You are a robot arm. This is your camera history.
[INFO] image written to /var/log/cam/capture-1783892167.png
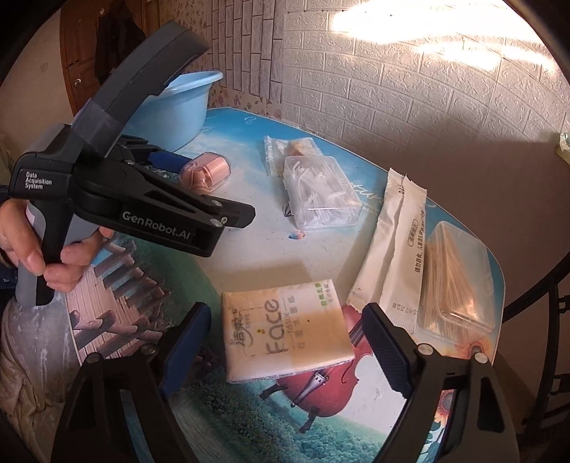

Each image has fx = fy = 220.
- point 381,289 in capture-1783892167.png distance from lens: 5.3 in.
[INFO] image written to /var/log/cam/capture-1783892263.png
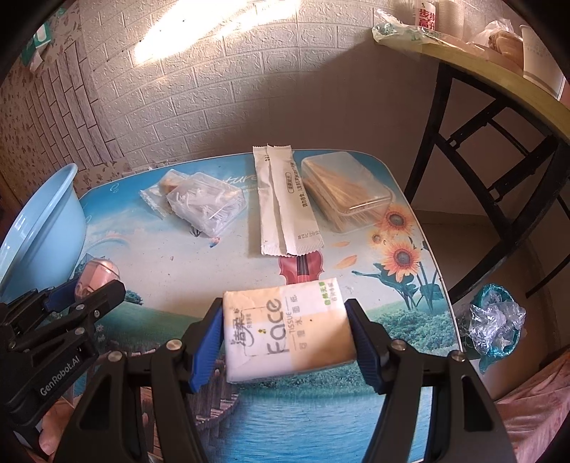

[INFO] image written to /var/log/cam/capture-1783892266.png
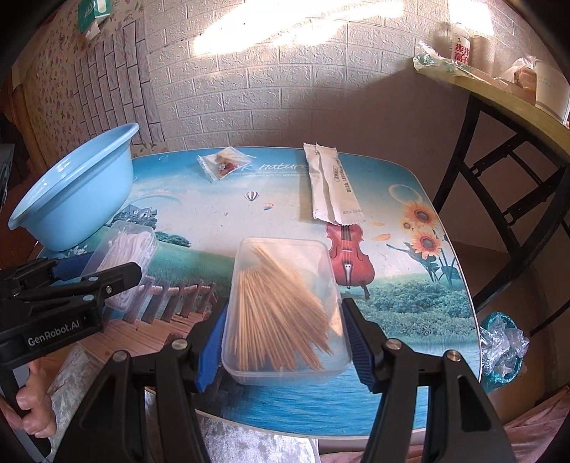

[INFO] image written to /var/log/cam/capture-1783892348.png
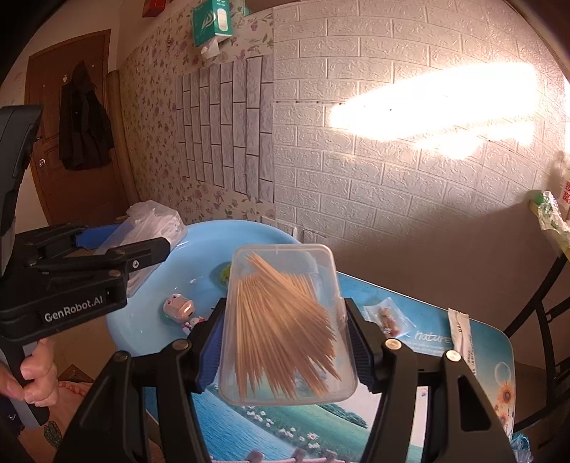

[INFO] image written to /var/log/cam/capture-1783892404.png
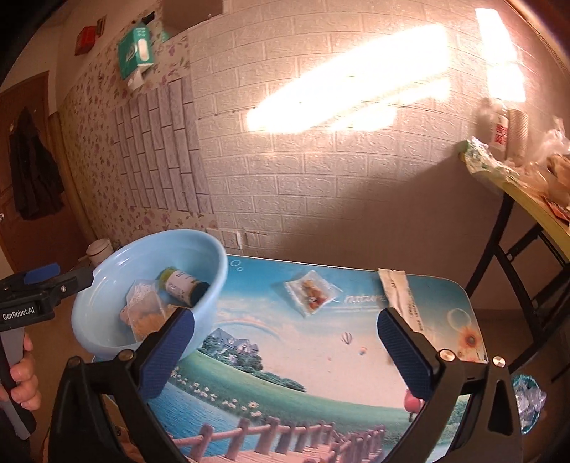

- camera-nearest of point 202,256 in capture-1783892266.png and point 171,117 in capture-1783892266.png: Point 202,256 in capture-1783892266.png.
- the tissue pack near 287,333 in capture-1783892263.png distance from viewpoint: 3.8 in.
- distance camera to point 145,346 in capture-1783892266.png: 4.8 in.
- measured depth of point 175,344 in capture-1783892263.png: 2.8 in.
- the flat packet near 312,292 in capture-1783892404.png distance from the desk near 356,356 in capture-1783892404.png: 4.8 in.
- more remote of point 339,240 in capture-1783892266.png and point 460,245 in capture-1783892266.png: Point 460,245 in capture-1783892266.png.
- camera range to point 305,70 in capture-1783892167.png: 22.5 in.
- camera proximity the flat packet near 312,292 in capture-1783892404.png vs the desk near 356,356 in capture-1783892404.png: The desk.
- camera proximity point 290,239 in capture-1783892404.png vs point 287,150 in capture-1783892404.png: Point 287,150 in capture-1783892404.png.
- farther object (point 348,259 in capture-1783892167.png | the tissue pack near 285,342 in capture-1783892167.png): Point 348,259 in capture-1783892167.png.
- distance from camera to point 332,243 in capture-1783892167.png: 6.5 in.
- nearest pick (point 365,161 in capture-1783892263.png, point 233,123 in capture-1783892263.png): Point 365,161 in capture-1783892263.png.
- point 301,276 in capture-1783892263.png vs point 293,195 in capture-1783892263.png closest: Point 301,276 in capture-1783892263.png.
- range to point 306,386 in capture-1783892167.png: 4.0 in.
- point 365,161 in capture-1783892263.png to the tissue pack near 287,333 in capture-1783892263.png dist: 10.2 in.
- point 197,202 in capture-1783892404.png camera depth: 34.9 in.
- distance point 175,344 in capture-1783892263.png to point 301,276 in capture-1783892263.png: 4.5 in.
